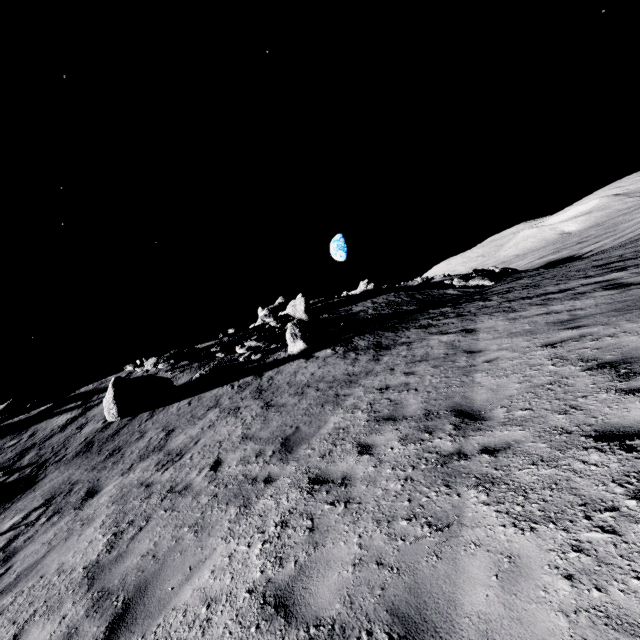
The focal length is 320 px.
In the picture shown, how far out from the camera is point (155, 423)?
44.9 ft

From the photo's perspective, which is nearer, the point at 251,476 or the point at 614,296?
the point at 251,476

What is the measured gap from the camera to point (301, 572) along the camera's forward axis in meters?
3.55

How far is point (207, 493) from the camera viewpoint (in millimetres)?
6699

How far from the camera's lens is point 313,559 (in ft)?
12.0

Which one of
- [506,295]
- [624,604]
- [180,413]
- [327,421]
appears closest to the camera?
[624,604]

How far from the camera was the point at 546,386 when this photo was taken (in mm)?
5320

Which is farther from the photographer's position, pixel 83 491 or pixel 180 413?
pixel 180 413

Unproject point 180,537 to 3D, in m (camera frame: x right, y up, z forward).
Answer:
(-2.39, -3.72, 5.48)

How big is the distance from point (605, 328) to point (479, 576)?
6.25 metres

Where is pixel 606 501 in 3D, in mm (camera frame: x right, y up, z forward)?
(2476, -1569, 2766)

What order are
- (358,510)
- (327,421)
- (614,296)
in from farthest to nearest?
1. (614,296)
2. (327,421)
3. (358,510)

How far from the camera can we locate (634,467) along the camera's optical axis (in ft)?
9.71

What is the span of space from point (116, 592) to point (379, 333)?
1525 centimetres

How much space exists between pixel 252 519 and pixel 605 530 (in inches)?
179

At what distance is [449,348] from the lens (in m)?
10.7

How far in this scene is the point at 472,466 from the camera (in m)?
4.16

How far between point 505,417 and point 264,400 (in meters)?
8.73

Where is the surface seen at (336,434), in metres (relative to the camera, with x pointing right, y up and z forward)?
(0.37, -2.57, 7.19)

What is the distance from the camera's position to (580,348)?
6152 millimetres

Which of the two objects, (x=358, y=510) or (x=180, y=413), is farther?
(x=180, y=413)

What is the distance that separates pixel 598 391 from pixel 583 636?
3.54m

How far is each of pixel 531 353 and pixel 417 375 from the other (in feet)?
9.43
